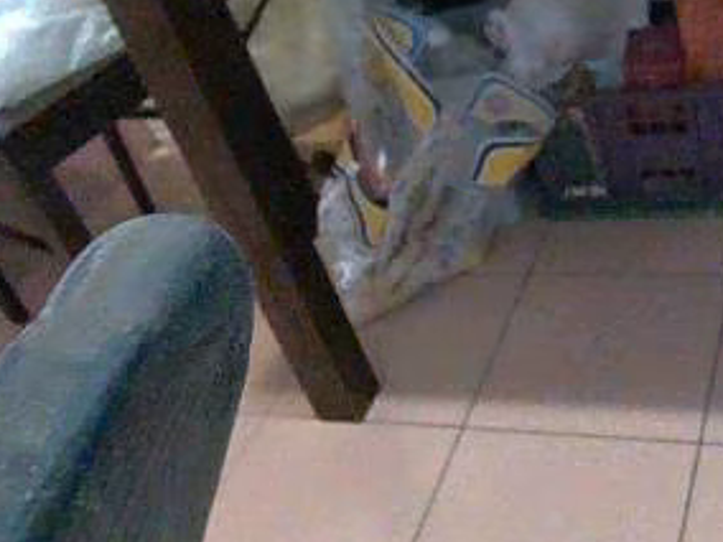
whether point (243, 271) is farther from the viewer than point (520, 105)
No

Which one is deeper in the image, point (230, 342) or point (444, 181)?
Between point (444, 181) and point (230, 342), the greater distance from the camera belongs to point (444, 181).

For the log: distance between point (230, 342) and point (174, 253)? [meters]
The direct distance between point (230, 342) and point (174, 253) works out to 0.01 m.

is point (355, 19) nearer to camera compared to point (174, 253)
No

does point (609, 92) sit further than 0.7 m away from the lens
Yes

